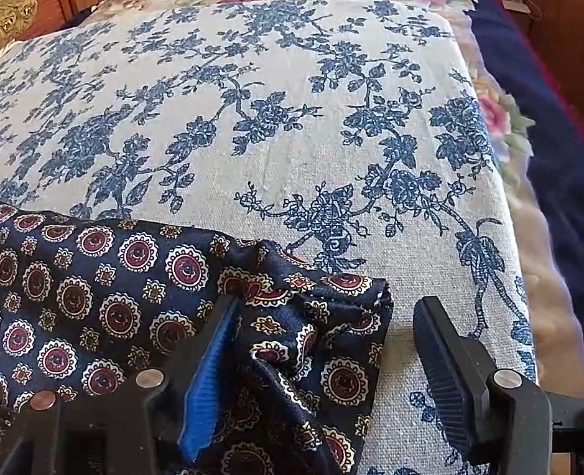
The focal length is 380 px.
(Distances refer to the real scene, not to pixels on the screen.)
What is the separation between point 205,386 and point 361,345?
4.8 centimetres

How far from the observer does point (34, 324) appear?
12.2cm

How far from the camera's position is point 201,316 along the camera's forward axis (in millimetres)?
120

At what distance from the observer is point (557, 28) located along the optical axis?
130.4cm

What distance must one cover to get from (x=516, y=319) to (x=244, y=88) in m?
0.17

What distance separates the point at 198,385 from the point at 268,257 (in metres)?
0.05

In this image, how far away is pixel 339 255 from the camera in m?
0.14

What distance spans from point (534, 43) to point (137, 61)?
2020 millimetres

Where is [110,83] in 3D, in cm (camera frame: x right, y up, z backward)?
(-12.4, 10.1, -23.4)

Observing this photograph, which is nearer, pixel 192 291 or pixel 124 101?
pixel 192 291

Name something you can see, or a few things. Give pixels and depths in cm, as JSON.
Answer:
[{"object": "blue-floral bedspread", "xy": [269, 108], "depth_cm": 19.2}, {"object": "small garment", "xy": [95, 282], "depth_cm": 12.5}]

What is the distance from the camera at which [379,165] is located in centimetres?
16.0

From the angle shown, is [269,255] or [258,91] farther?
[258,91]

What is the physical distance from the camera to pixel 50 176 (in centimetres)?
18.1

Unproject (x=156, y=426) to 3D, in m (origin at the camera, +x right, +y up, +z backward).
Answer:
(-0.027, -0.037, -0.068)

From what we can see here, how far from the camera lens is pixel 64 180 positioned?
0.18 m

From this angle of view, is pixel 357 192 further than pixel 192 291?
Yes

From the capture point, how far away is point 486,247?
0.425ft
